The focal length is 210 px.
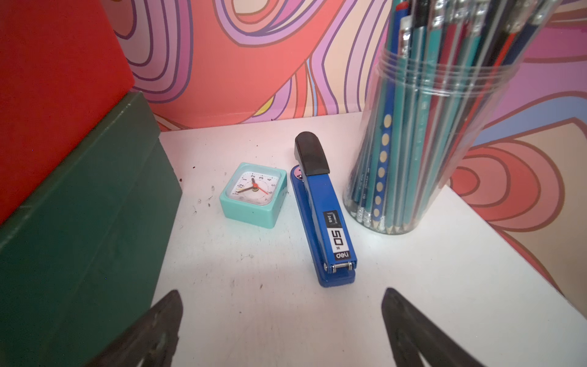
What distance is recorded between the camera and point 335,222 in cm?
18.0

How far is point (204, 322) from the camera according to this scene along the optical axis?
16.1cm

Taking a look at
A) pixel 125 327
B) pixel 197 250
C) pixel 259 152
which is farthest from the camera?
pixel 259 152

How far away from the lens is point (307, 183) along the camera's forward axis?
0.206m

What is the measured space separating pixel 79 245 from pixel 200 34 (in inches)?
13.22

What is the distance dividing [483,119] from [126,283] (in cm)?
27.1

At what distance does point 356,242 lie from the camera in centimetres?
21.1

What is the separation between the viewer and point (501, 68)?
0.402ft

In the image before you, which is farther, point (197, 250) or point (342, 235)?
point (197, 250)

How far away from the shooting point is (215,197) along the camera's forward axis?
254mm

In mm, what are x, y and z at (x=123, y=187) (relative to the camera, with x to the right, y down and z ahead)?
(-111, 3, 142)

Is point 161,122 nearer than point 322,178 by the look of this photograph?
No

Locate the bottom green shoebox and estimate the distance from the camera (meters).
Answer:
[83, 203], 0.109 meters

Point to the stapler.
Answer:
(320, 206)

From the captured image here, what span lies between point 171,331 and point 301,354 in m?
0.103

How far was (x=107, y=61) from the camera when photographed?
0.483 feet

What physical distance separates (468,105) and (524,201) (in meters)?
0.160

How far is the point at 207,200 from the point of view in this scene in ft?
0.819

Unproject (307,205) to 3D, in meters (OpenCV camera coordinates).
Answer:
(0.027, 0.023, 0.231)
